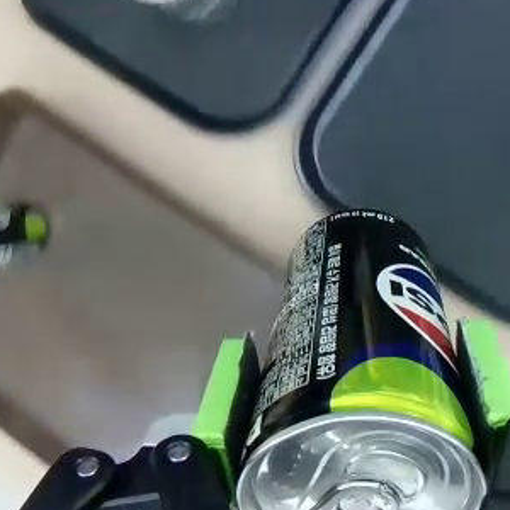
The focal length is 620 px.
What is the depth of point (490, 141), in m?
0.44
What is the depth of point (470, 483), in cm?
10.3
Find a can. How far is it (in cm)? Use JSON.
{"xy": [362, 473], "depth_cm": 10.4}
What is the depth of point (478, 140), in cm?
44.3
